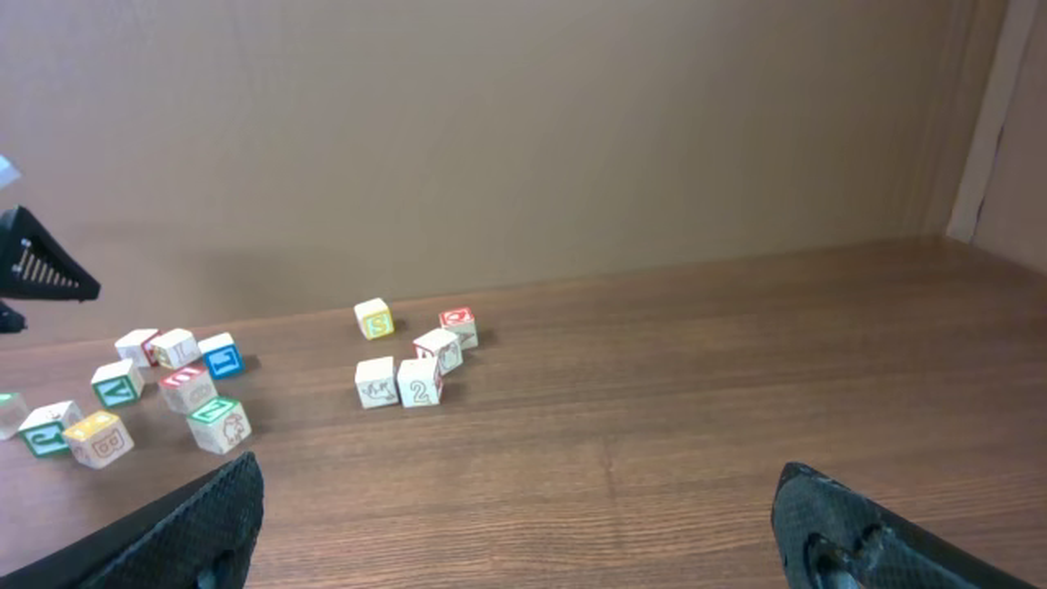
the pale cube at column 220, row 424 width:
4.2 centimeters.
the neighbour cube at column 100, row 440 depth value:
41.1 centimeters.
